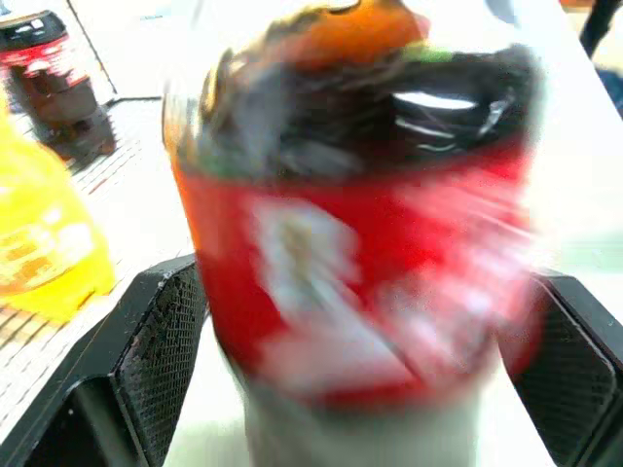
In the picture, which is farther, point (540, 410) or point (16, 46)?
point (16, 46)

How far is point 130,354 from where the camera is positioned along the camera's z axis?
0.060m

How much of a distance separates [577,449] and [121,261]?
0.235 m

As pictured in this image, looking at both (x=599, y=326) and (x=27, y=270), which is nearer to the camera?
(x=599, y=326)

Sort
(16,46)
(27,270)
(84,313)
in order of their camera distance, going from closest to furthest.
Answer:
(27,270)
(84,313)
(16,46)

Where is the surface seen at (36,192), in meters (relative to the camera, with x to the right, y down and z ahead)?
(-0.122, -0.019, 0.169)

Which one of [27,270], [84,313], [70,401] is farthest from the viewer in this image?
[84,313]

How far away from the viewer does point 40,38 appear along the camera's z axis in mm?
261

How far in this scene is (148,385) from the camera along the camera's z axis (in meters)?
0.065

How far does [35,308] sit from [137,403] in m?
0.166

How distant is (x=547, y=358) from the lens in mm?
71

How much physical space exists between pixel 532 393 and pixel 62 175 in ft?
0.689

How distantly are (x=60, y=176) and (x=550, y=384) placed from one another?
209mm

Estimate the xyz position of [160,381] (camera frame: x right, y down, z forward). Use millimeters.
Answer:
(-27, 26, 68)

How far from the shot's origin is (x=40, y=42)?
10.26 inches

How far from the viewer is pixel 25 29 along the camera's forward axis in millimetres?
257

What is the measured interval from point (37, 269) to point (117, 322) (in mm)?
147

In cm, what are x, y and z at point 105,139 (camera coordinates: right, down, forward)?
(-17.4, -8.1, 32.3)

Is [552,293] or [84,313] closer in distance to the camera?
[552,293]

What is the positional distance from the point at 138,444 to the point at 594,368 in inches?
2.92

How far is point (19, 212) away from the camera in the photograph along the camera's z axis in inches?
6.42

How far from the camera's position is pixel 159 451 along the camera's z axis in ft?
0.222

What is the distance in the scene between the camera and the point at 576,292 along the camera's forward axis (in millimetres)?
70
